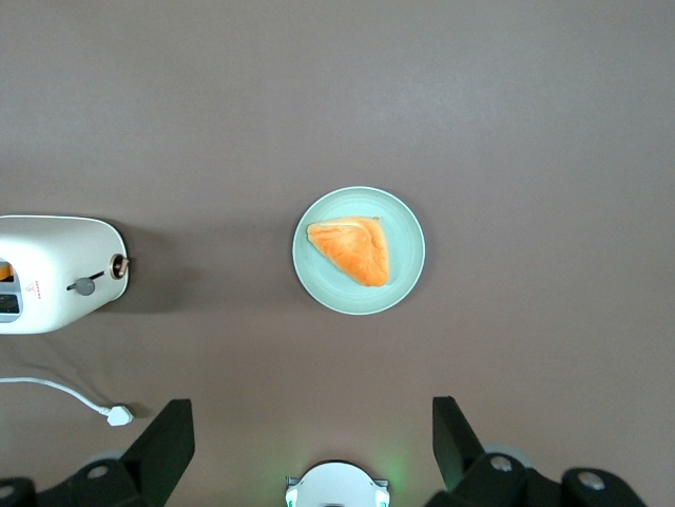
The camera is 62.3 cm above the table.
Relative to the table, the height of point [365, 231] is 2.9 cm.
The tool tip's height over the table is 48.4 cm.
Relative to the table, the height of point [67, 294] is 14.8 cm.
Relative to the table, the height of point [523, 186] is 0.0 cm.
